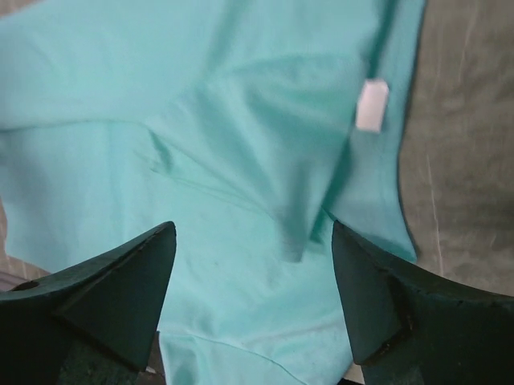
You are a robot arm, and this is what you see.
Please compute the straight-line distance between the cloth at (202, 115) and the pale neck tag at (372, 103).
Roughly 12.6 centimeters.
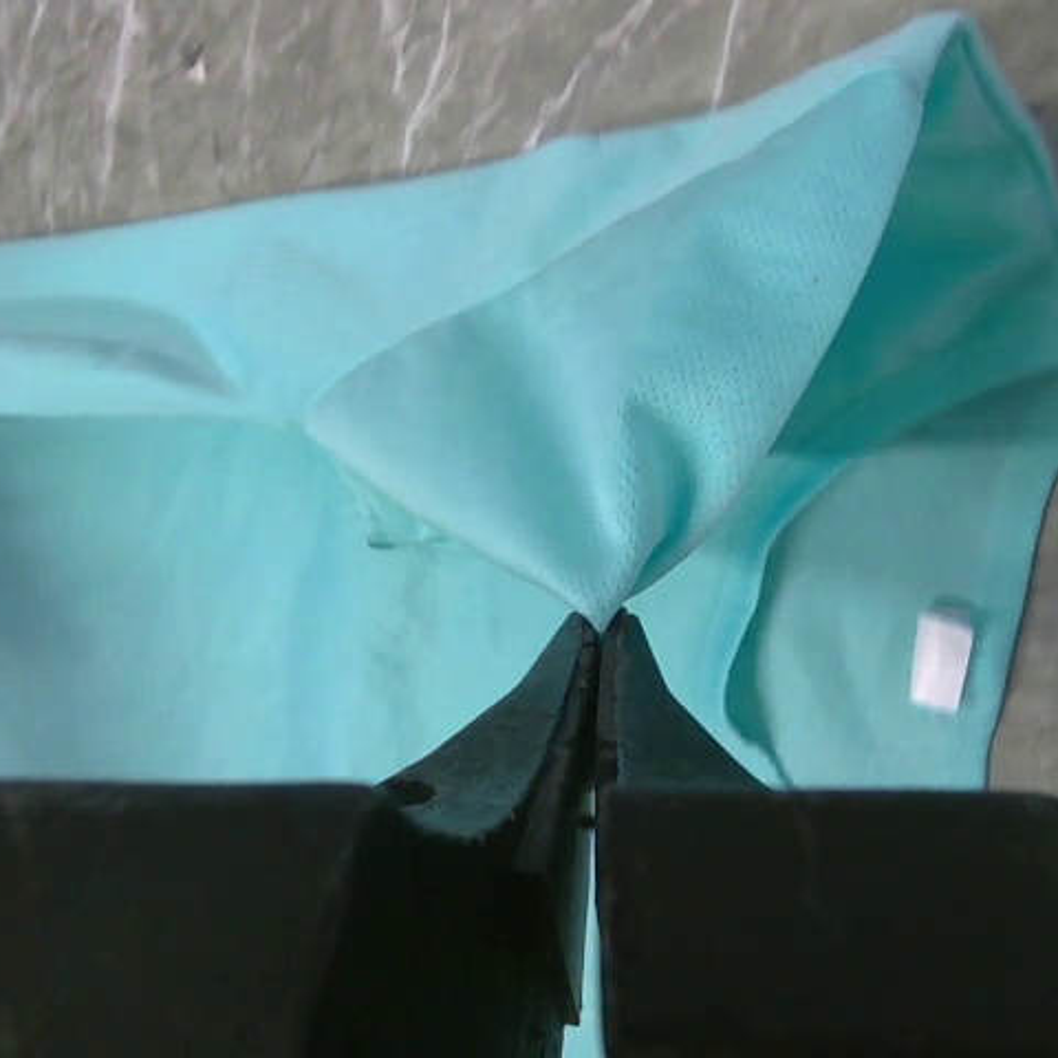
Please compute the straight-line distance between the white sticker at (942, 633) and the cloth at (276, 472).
Roughly 25.7 centimeters.
